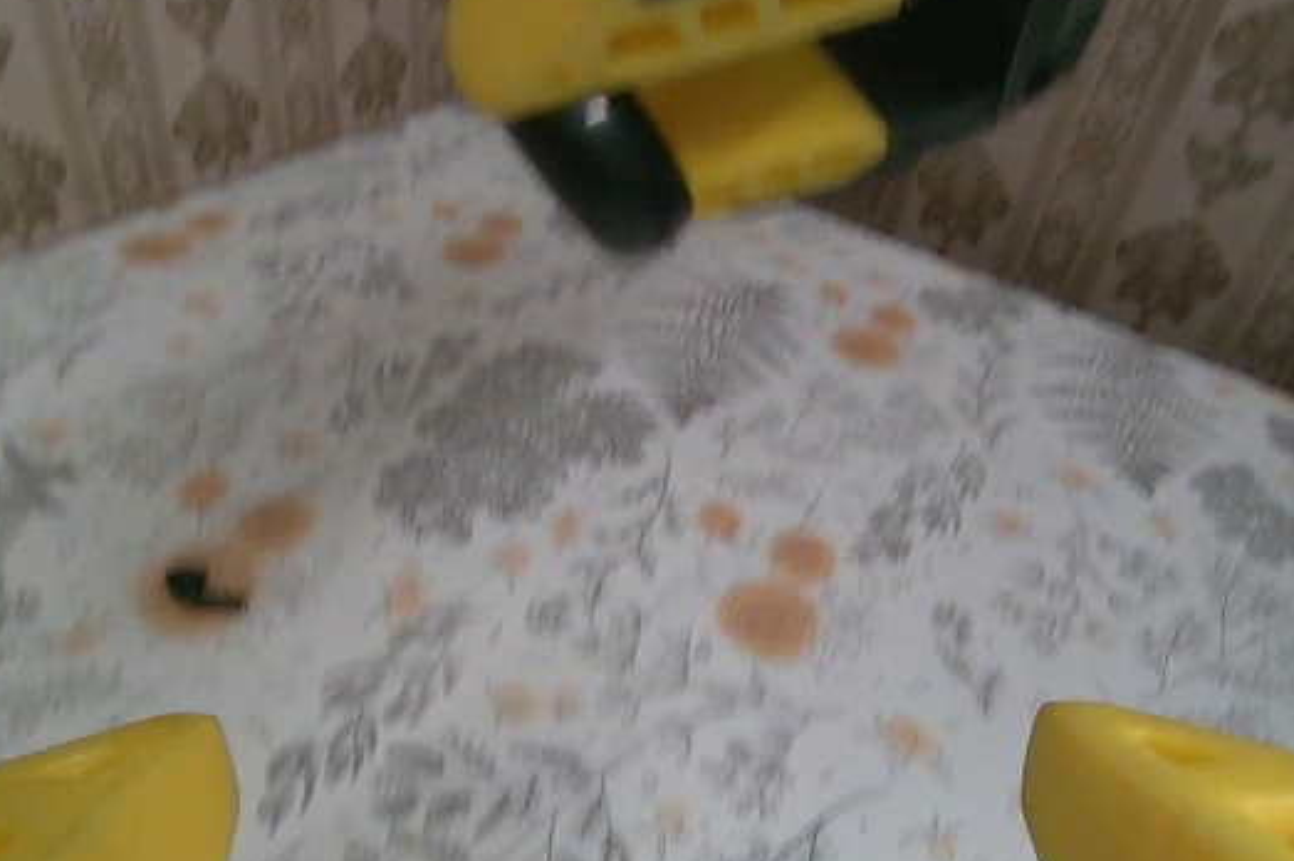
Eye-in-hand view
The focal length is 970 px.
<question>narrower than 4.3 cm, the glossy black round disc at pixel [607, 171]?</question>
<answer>Yep</answer>
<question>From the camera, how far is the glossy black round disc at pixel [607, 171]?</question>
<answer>About 146 mm</answer>
